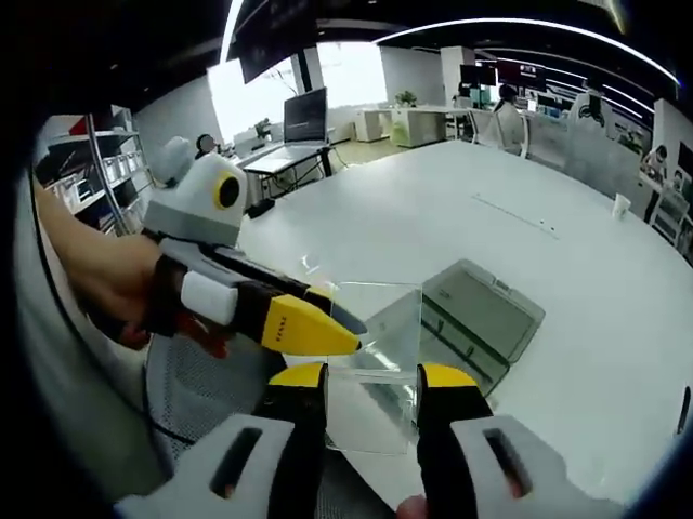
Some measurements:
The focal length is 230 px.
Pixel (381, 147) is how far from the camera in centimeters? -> 381.9 centimeters
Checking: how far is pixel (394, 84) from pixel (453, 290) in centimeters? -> 558.9 centimeters
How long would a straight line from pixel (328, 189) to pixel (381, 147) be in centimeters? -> 367.1 centimeters
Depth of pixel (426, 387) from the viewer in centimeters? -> 8.1 centimeters
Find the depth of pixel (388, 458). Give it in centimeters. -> 17.7 centimeters
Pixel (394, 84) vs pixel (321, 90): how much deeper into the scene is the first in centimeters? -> 332.6 centimeters
